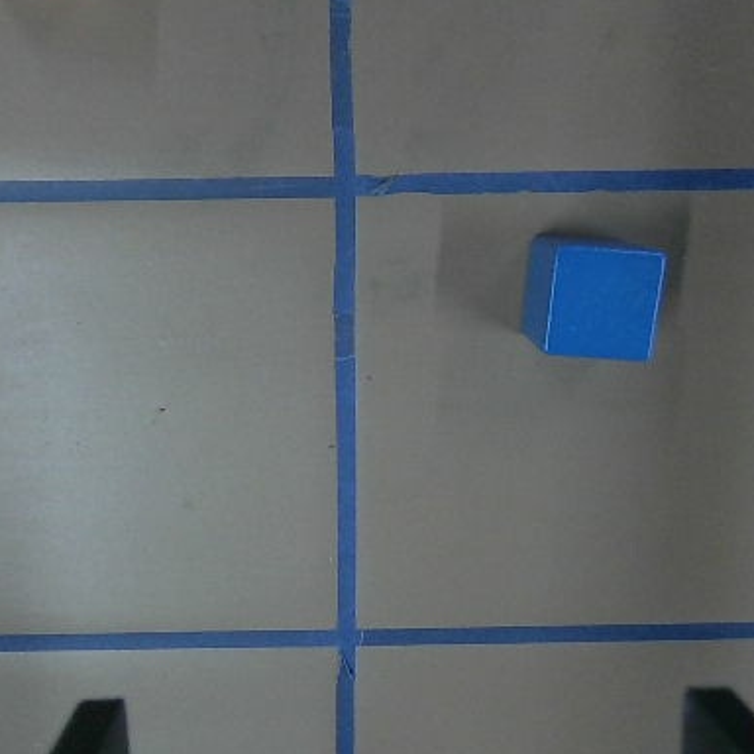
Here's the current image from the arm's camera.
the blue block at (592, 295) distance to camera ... 40 cm
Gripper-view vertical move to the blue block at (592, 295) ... up
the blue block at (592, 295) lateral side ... right
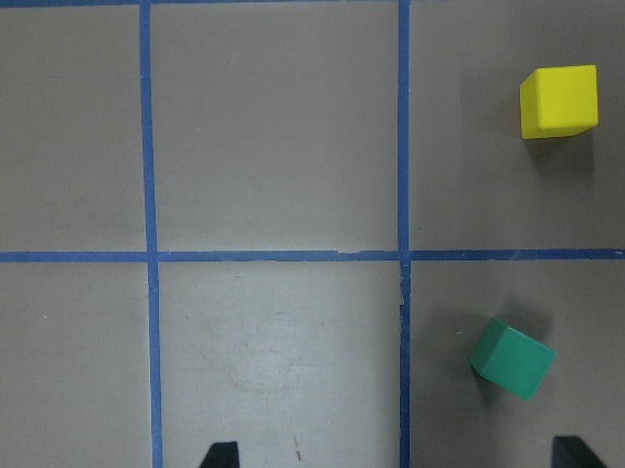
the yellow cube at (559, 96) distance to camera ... 42 cm
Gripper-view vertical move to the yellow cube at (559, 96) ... up
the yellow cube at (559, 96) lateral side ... right
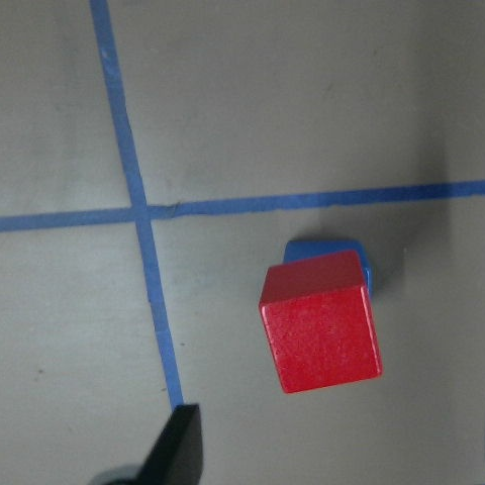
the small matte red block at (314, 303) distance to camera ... 21 cm
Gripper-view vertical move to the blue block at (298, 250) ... up
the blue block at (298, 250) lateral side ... left
